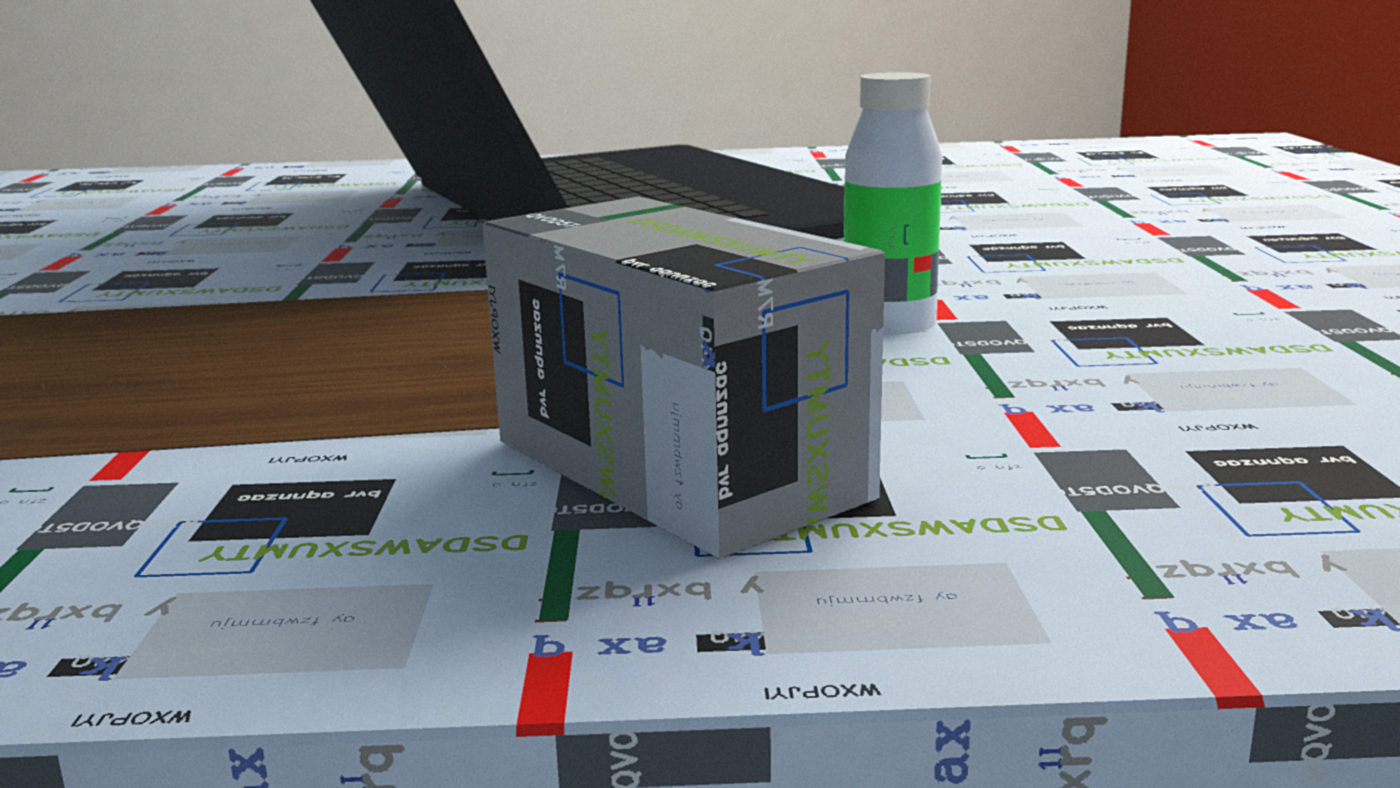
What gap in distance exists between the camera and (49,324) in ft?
2.046

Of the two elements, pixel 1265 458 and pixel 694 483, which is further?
pixel 1265 458

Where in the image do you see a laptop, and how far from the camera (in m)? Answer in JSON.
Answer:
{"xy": [496, 152], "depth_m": 0.703}

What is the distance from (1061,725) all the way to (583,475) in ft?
0.584

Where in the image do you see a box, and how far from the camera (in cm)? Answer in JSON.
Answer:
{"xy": [690, 364], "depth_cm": 35.6}

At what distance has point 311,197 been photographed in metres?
0.936

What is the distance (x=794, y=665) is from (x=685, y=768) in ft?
0.123

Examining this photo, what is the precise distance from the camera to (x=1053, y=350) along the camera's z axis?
54.7 cm

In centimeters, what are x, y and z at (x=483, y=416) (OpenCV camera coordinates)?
(-8.1, 0.8, 48.5)

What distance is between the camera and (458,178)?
83.9 centimetres

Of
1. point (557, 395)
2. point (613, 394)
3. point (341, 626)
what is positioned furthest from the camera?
point (557, 395)

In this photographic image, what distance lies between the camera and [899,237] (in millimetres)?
561

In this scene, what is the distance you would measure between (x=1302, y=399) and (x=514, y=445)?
0.292m

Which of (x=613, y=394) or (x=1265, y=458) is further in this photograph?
(x=1265, y=458)

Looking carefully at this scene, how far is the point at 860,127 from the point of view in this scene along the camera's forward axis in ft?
1.840

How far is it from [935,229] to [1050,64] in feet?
10.404

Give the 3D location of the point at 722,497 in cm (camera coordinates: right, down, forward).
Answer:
(0.6, 2.9, 36.1)

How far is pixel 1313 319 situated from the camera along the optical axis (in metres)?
0.581

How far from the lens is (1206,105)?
332.4 cm
